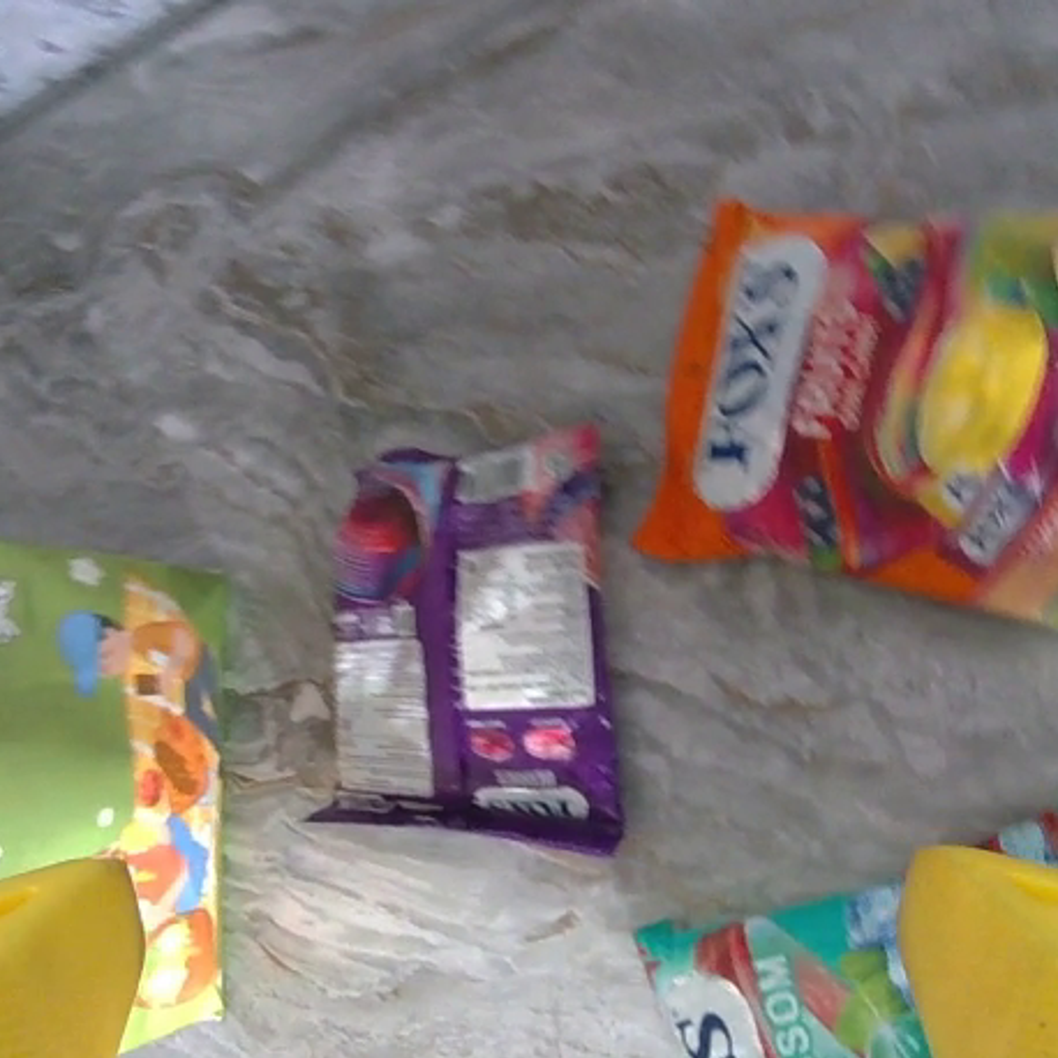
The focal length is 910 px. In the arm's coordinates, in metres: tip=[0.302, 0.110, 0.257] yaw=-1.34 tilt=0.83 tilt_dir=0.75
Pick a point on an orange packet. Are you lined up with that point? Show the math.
Orange packet: at (925, 416)
Spot straight below the gripper: (868, 817)
Error right in the image ~ 0.034 m
Error up in the image ~ 0.120 m
Image right, in the arm's axes = (cos(yaw), sin(yaw)) = (cos(-1.34), sin(-1.34)) = (0.229, -0.973)
Image up, in the arm's axes = (-sin(yaw), cos(yaw)) = (0.973, 0.229)
Move = error right * image right + error up * image up = 0.034 * (0.229, -0.973) + 0.120 * (0.973, 0.229) = (0.125, -0.006) m
Target = tip + move = (0.302, 0.110) + (0.125, -0.006) = (0.427, 0.104) m
Distance to move = sqrt(0.125**2 + (-0.006)**2) = 0.125 m
Lined up (within 0.02 m)? 0.125 >= 0.02, so no
